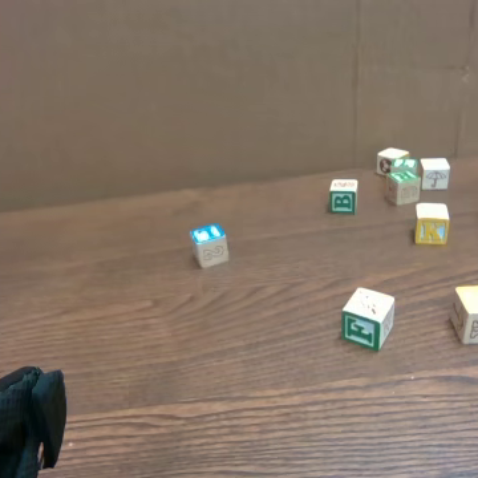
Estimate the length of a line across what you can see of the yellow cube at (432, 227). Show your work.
Physical span ≈ 4.0 cm
Opposite edges: (432, 203), (432, 243)
Span in pixels = 243 - 203 = 40 px
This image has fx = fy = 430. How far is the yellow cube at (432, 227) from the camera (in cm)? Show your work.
Distance from the camera = focal length * physical span / span in pixels = 430 * 4.0 / 40 = 43.0 cm
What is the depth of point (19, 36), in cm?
54.0
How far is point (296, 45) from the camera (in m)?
0.545
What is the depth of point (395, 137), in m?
0.611
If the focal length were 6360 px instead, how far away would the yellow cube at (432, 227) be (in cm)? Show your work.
Distance from the camera = focal length * physical span / span in pixels = 6360 * 4.0 / 40 = 636.0 cm
